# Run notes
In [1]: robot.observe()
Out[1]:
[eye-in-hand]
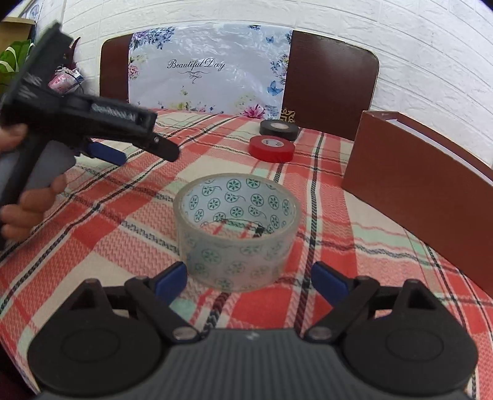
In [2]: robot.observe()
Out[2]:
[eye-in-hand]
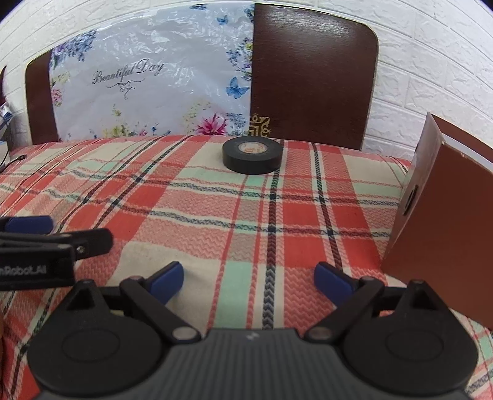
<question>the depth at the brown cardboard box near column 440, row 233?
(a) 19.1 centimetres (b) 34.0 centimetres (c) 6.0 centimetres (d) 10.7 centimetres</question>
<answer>(d)</answer>
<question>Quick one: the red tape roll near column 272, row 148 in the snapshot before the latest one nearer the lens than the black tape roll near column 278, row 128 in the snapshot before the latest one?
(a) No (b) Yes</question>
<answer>(b)</answer>
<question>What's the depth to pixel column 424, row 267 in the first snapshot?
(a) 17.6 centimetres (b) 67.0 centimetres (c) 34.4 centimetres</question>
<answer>(a)</answer>
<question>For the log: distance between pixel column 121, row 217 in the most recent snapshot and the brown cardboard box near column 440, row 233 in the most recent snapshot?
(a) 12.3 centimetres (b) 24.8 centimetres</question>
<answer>(b)</answer>
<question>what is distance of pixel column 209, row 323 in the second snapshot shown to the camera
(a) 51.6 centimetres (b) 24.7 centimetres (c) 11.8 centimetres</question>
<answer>(c)</answer>
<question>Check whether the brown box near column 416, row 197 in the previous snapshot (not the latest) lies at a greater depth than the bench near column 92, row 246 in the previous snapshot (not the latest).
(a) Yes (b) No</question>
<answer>(a)</answer>
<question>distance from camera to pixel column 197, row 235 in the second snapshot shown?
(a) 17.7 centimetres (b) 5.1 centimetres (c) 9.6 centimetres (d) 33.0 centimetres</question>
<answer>(a)</answer>
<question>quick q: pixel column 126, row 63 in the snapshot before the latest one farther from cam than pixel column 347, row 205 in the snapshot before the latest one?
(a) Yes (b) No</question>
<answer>(a)</answer>
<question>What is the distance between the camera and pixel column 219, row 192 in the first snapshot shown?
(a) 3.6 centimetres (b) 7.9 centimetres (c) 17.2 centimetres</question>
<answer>(c)</answer>
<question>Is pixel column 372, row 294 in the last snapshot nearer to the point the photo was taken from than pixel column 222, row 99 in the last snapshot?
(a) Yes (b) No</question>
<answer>(a)</answer>
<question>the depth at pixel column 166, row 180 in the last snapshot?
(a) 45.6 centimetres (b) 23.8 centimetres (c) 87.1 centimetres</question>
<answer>(b)</answer>
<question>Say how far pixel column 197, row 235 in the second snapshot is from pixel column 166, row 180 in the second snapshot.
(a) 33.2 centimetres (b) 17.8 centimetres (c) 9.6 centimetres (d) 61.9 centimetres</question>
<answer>(c)</answer>
